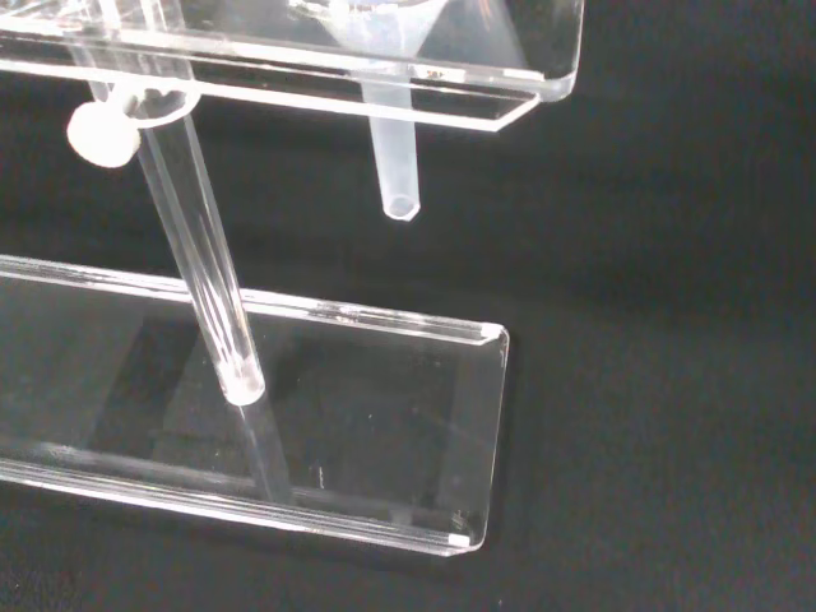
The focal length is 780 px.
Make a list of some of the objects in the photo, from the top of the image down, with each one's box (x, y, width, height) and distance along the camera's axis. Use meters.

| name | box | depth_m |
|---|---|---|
| clear acrylic funnel stand | [0, 0, 583, 556] | 0.303 |
| translucent plastic funnel | [323, 0, 125, 221] | 0.137 |

